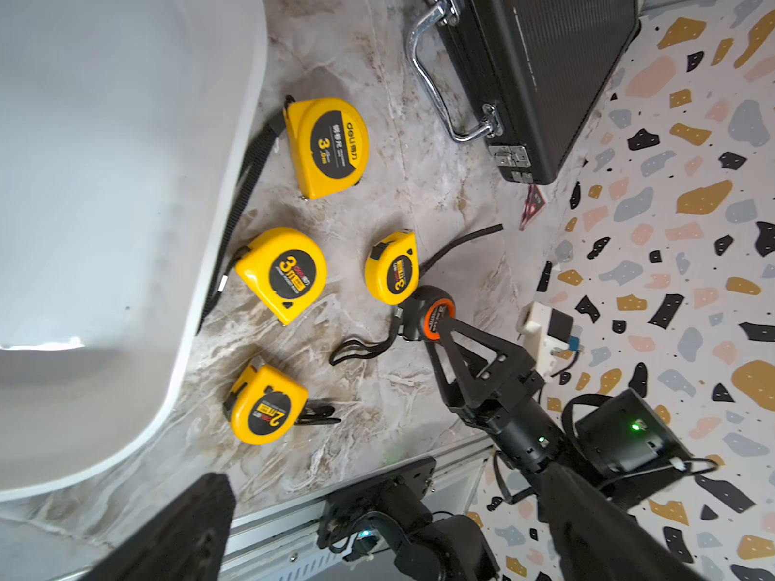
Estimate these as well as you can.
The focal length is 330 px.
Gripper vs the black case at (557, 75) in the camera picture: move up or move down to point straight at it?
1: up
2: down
1: up
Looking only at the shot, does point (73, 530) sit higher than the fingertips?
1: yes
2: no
2: no
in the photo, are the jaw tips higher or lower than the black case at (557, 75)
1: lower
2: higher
1: lower
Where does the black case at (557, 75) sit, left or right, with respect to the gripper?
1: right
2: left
1: right
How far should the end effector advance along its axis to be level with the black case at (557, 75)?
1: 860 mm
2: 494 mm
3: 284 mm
3: 284 mm
